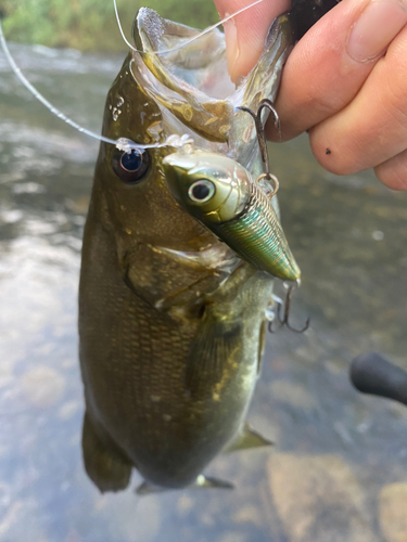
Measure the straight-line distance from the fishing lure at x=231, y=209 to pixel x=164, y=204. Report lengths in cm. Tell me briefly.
Straight-line distance, the fishing lure at x=231, y=209 to pixel x=164, y=204: 5.0 centimetres.
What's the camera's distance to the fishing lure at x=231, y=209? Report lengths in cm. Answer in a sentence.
The photo places the fishing lure at x=231, y=209 at a depth of 11.8 centimetres.
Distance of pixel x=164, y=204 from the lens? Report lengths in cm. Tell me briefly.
From the lens, pixel x=164, y=204 is about 16.3 centimetres away.
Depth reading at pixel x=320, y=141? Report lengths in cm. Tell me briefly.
From the lens, pixel x=320, y=141 is about 17.1 centimetres away.
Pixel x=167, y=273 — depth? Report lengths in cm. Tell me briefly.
In camera coordinates, pixel x=167, y=273 has a depth of 17.5 centimetres.
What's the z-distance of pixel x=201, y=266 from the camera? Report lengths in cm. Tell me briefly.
Looking through the camera, pixel x=201, y=266 is about 17.0 centimetres away.
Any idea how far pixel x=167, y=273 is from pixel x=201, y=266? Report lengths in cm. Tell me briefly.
The distance from pixel x=167, y=273 to pixel x=201, y=266 is 1.3 centimetres.
